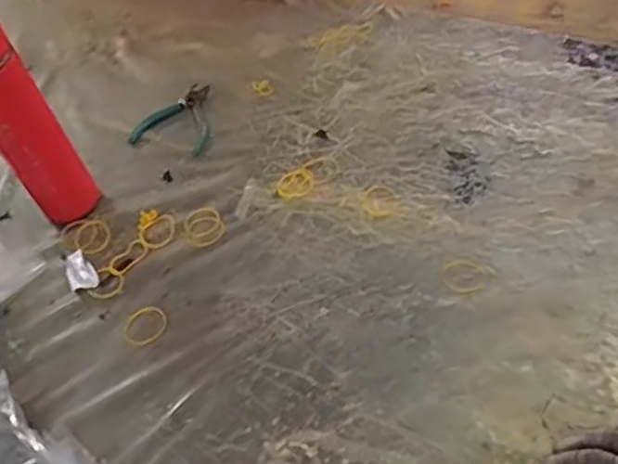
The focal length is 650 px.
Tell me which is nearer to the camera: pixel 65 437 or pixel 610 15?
pixel 65 437

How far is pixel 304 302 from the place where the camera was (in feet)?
2.012

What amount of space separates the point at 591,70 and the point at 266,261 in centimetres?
45.9

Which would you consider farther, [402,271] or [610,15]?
[610,15]

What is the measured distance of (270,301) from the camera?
0.621 meters

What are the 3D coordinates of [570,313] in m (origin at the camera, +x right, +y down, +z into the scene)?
(0.233, 0.072, 0.576)

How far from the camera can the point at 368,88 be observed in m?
0.790

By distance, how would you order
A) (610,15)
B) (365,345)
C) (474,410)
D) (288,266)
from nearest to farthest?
(474,410) < (365,345) < (288,266) < (610,15)

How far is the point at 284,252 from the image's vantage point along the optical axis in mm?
652

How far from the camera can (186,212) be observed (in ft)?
2.282

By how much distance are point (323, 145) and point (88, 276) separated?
291 millimetres

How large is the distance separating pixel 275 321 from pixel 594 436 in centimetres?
28.2

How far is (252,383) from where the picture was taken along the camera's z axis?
568mm

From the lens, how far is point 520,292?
23.44 inches

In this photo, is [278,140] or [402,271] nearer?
[402,271]

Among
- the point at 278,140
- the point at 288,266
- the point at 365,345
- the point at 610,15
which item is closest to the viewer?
the point at 365,345

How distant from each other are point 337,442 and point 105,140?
1.534 feet

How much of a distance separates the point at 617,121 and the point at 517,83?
0.401ft

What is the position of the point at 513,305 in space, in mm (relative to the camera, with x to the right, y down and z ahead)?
(186, 67, 586)

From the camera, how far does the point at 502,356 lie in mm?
558

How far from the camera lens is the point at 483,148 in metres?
0.709

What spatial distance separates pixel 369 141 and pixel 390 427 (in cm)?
33.4

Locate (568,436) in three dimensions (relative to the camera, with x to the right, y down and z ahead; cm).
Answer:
(20.0, 15.8, 49.9)
